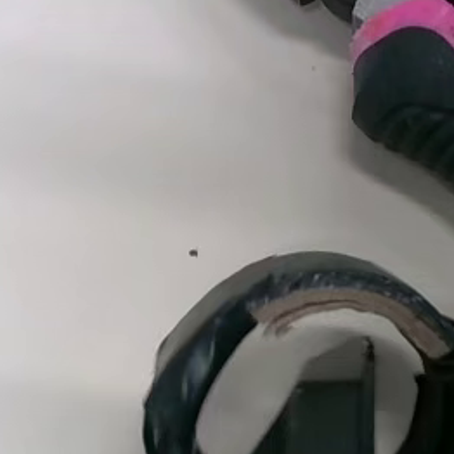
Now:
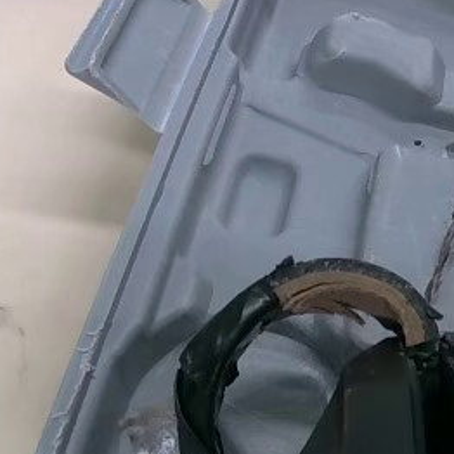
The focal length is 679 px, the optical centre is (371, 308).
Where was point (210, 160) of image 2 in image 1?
out of view
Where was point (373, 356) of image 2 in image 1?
on the gripper
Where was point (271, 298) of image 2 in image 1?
moved
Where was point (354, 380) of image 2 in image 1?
on the gripper
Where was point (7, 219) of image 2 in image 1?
out of view
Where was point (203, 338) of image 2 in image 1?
on the gripper
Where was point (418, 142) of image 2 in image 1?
out of view
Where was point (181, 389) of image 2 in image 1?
on the gripper
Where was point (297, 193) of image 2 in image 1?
out of view
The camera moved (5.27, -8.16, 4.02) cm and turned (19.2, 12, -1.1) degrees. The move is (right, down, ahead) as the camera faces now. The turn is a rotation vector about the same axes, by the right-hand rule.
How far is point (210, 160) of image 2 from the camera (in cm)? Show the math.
Same point in image 1: out of view, so can't triangulate
Estimated depth ≈ 14.2 cm
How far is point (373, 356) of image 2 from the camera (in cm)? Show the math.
Same point in image 1: it moves with the camera, so can't triangulate
Estimated depth ≈ 9.2 cm
